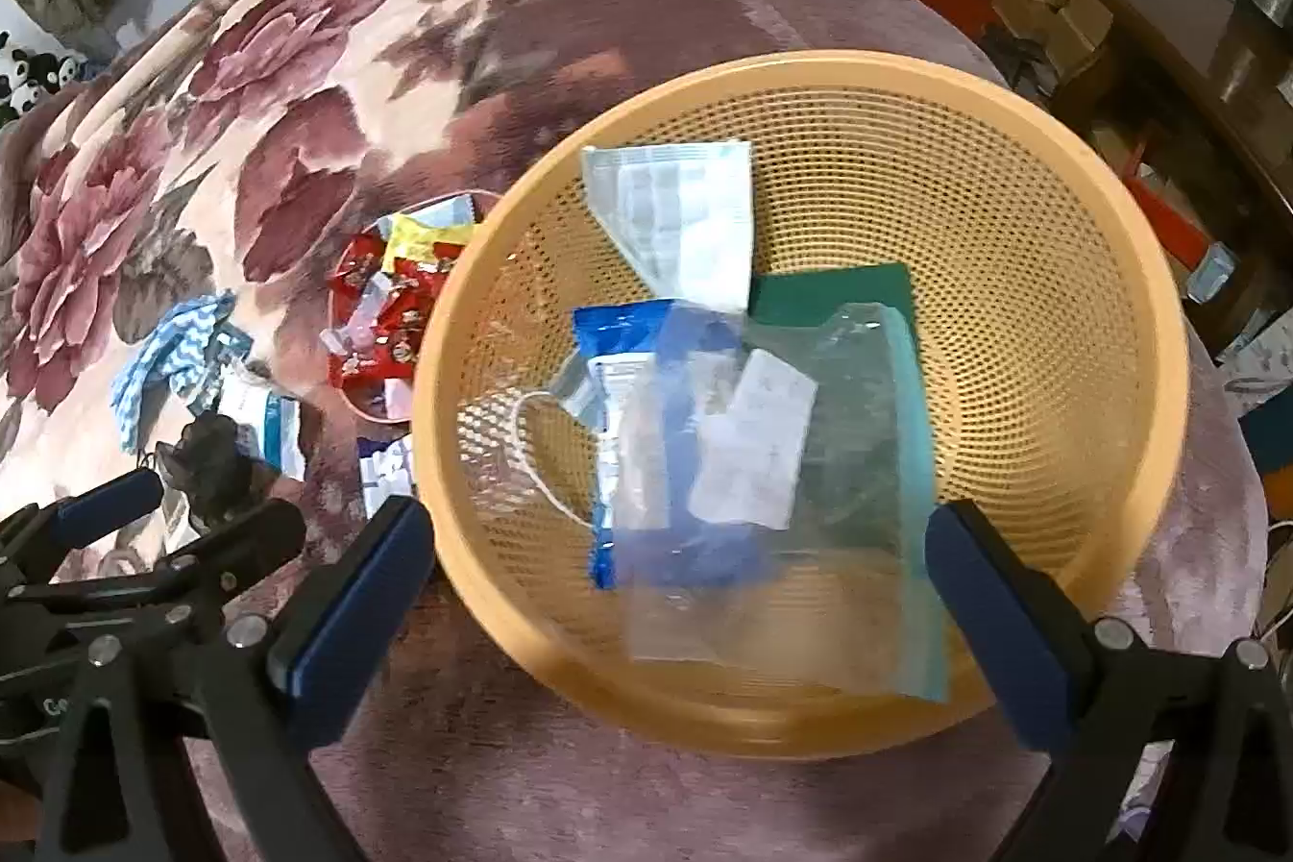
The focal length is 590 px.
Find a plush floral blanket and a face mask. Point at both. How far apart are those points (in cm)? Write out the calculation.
Plush floral blanket: at (230, 138), depth ≈ 52.7 cm
Face mask: at (680, 213), depth ≈ 28.9 cm
Difference in the image plane ≈ 56.0 cm
Depth difference = 52.7 − 28.9 = 23.8 cm
Straight-line distance = √(difference in the image plane² + depth difference²) = √(56.0² + 23.8²) = 60.8 cm
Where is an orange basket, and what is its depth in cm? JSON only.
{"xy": [1111, 271], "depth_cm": 16.4}
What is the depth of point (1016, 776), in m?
0.174
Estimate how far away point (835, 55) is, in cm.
24.4
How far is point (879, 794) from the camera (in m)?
0.183
